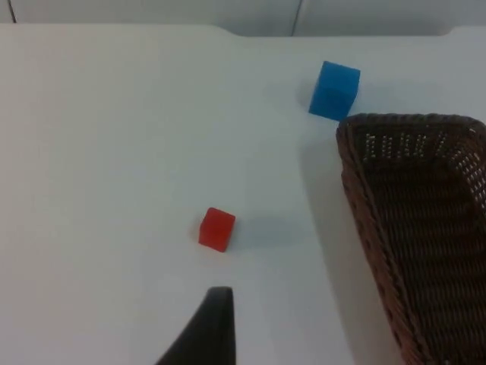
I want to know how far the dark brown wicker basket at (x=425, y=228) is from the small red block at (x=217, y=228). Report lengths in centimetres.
23.1 cm
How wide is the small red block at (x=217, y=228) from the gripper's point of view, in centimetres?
3.2 cm
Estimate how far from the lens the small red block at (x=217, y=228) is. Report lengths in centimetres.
44.8 cm
